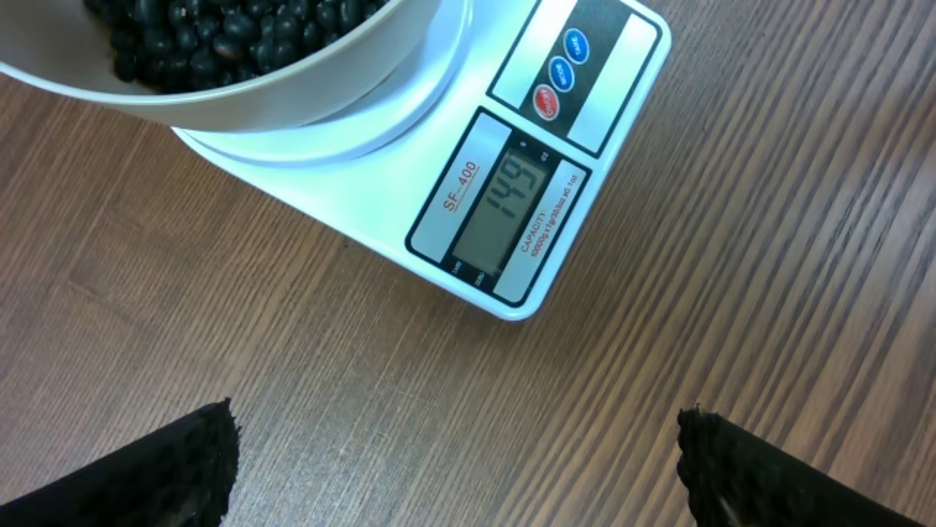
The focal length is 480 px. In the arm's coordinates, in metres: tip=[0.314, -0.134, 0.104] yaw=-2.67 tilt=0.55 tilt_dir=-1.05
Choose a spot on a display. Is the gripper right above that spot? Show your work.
Display: pixel (512, 198)
Spot straight below the gripper: (475, 365)
Gap right in the image ≈ 0.015 m
Gap up in the image ≈ 0.072 m
Image right, in the arm's axes = (cos(yaw), sin(yaw)) = (cos(-2.67), sin(-2.67)) = (-0.891, -0.454)
Image up, in the arm's axes = (-sin(yaw), cos(yaw)) = (0.454, -0.891)
Move = gap right × image right + gap up × image up = 0.015 × (-0.891, -0.454) + 0.072 × (0.454, -0.891) = (0.019, -0.071) m
Goal = tip + move = (0.314, -0.134) + (0.019, -0.071) = (0.333, -0.205) m
Length of the move = √(0.019² + (-0.071)²) = 0.073 m
Lined up (within 0.02 m)? 0.073 ≥ 0.02, so no
